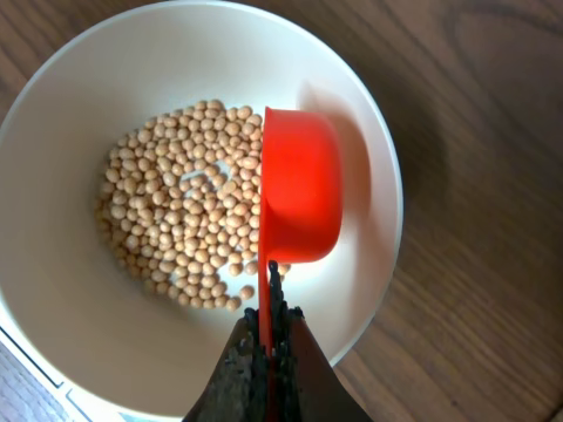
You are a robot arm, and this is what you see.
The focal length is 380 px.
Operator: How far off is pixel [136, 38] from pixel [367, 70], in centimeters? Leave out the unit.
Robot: 15.6
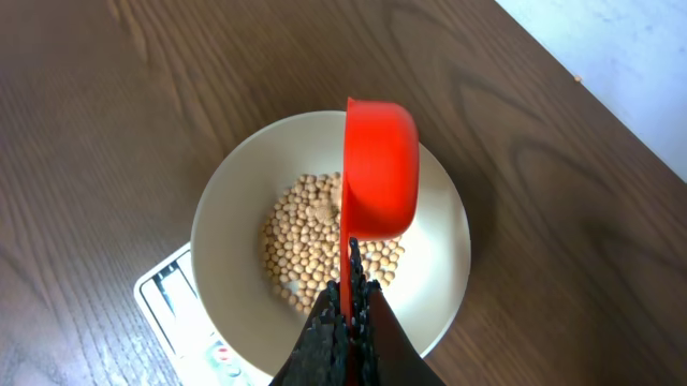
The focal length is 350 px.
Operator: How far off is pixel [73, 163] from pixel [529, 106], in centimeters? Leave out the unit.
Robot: 44.7
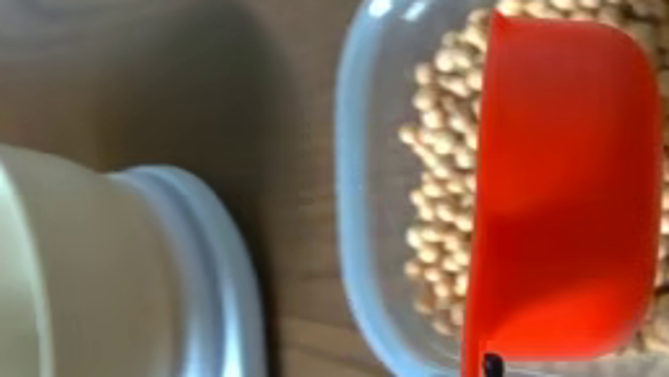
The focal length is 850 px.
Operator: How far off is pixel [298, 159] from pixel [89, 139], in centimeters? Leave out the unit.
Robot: 19.9
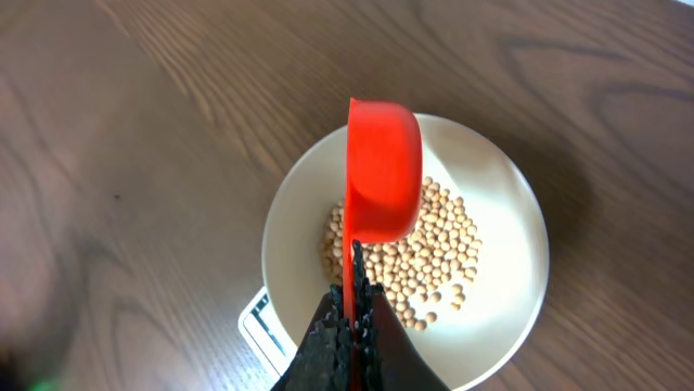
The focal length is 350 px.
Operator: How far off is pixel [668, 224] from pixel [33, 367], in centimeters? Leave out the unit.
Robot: 62.2
